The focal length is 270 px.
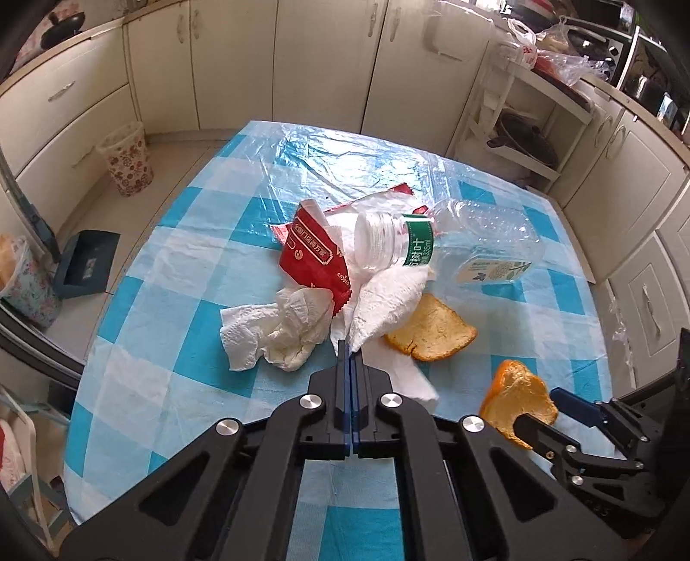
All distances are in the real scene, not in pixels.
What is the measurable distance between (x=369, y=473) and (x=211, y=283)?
6.50 inches

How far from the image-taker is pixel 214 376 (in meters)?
0.143

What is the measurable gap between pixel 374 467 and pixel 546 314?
21.4 cm

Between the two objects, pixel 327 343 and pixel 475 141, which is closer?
pixel 327 343

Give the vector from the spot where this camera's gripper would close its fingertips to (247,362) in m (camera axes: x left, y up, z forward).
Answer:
(0.056, -0.013, 0.014)

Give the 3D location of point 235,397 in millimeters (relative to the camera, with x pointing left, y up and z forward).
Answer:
(65, -70, 139)

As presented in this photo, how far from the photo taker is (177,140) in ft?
3.238

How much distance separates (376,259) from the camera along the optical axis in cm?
16.9

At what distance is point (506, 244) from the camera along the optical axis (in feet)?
0.568

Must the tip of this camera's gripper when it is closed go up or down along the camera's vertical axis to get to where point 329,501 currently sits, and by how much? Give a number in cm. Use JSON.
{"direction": "down", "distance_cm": 9.0}

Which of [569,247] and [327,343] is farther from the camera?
[569,247]

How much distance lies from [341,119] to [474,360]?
1009 mm

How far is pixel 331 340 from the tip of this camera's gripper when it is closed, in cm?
3.5

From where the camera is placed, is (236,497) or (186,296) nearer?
(236,497)

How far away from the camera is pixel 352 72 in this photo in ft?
2.403

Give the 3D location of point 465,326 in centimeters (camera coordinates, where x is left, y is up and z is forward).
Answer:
(-8.3, -3.2, 16.7)

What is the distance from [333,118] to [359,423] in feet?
3.515

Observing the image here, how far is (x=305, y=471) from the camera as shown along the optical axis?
121mm

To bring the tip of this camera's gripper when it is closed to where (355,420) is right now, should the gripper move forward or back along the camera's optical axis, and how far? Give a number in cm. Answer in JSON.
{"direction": "back", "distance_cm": 5.3}

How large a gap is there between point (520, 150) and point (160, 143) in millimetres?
1583

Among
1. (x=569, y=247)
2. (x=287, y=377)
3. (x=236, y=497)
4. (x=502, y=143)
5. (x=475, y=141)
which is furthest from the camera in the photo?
(x=475, y=141)

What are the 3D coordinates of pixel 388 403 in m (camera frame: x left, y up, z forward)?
(-0.014, -0.039, 0.078)

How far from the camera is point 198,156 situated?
0.949 m

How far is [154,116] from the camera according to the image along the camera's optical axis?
84.3 cm

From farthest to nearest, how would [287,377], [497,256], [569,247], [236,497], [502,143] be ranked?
[502,143] > [569,247] > [497,256] > [287,377] > [236,497]

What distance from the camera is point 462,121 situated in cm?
81.1

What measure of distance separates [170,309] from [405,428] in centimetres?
17.1
